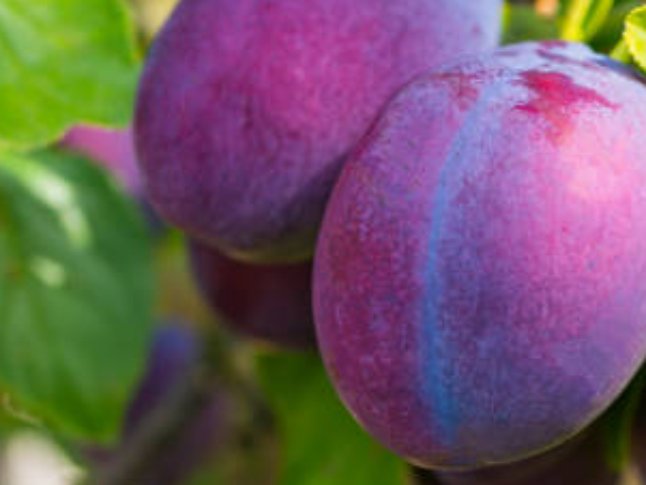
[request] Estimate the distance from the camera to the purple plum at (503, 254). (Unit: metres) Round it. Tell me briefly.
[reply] The depth is 0.19 m.
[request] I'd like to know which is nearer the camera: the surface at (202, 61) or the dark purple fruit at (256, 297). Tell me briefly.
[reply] It's the surface at (202, 61).
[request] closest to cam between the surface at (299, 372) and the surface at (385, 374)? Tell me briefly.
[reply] The surface at (385, 374), by the look of it.
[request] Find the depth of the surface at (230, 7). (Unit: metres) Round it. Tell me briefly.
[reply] 0.21 m, roughly.
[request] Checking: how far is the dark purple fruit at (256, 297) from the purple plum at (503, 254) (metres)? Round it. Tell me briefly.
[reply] Estimated: 0.07 m.
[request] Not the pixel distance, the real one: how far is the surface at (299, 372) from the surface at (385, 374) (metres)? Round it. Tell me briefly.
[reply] ~0.09 m
